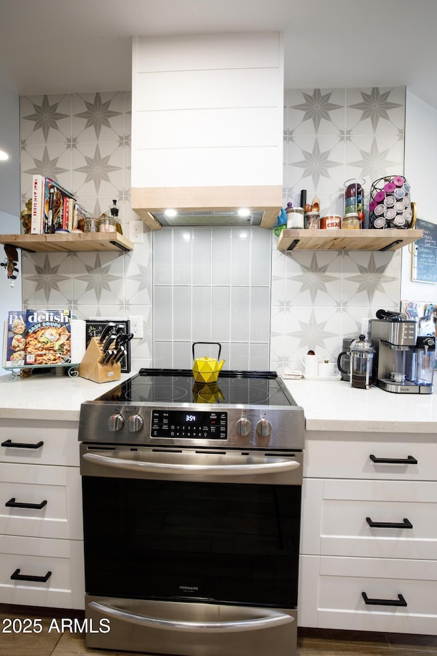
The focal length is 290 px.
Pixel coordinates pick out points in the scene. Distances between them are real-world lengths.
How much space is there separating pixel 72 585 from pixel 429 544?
133 cm

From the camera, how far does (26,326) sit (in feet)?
4.93

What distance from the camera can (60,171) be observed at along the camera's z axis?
170 cm

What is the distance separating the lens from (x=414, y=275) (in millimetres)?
1634

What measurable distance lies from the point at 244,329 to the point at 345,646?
53.9 inches

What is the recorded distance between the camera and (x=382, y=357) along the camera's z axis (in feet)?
4.66

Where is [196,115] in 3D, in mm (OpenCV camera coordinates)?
(-92, -905, 1254)

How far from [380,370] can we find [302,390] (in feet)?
1.38

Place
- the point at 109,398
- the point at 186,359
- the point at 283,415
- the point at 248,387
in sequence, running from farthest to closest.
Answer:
the point at 186,359
the point at 248,387
the point at 109,398
the point at 283,415

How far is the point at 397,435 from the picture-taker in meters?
1.03

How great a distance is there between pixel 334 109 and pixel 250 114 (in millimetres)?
660

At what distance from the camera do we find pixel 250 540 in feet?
3.38

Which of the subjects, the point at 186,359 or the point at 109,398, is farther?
the point at 186,359

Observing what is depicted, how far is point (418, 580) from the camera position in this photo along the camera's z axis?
3.46ft

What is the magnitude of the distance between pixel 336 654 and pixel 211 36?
8.20ft

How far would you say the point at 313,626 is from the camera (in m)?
1.09

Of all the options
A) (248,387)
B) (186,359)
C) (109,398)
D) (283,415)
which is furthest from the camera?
(186,359)

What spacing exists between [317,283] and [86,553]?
1.60 meters

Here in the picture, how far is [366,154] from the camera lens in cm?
158

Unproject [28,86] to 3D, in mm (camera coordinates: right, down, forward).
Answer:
(-1046, -1328, 1615)

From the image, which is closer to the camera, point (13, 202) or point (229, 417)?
point (229, 417)

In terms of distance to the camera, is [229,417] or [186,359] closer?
[229,417]

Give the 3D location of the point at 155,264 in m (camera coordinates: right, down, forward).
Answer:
(-0.36, -0.36, 1.68)
